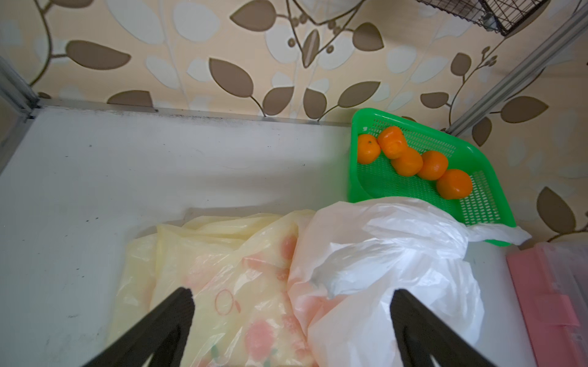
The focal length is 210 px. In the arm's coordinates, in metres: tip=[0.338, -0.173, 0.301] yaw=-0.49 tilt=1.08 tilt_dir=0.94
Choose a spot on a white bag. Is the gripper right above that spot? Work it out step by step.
White bag: pixel (376, 246)
Going straight down, the gripper lands at: (247, 320)
Offset right in the picture ≈ 0.111 m
Offset up in the picture ≈ 0.056 m
Picture right, in the arm's axes = (cos(yaw), sin(yaw)) = (cos(-0.49), sin(-0.49)) = (0.882, -0.471)
Picture up, in the arm's axes = (-sin(yaw), cos(yaw)) = (0.471, 0.882)
Move = offset right · picture right + offset up · picture up = 0.111 · (0.882, -0.471) + 0.056 · (0.471, 0.882) = (0.124, -0.003) m
Goal = tip + move = (0.338, -0.173) + (0.124, -0.003) = (0.462, -0.176) m
Distance to move = √(0.124² + (-0.003)²) = 0.124 m
Lined up (within 0.02 m)? 0.124 ≥ 0.02, so no
